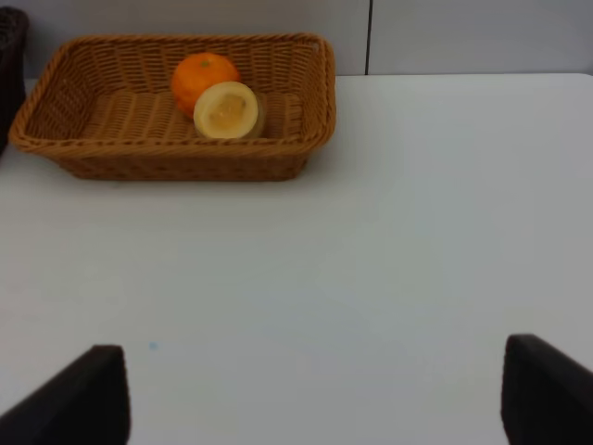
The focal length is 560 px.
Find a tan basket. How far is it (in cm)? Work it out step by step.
Position in the image: (176, 153)
Edges: (20, 107), (335, 107)
Size in pixels = 335 - 20 = 315 px
Real size ~ 28.7 cm
Distance from the camera = focal length * real size / size in pixels = 560 * 28.7 / 315 = 51.0 cm
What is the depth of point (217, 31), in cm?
61.5
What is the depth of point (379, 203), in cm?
50.6
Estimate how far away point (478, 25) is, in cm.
60.4
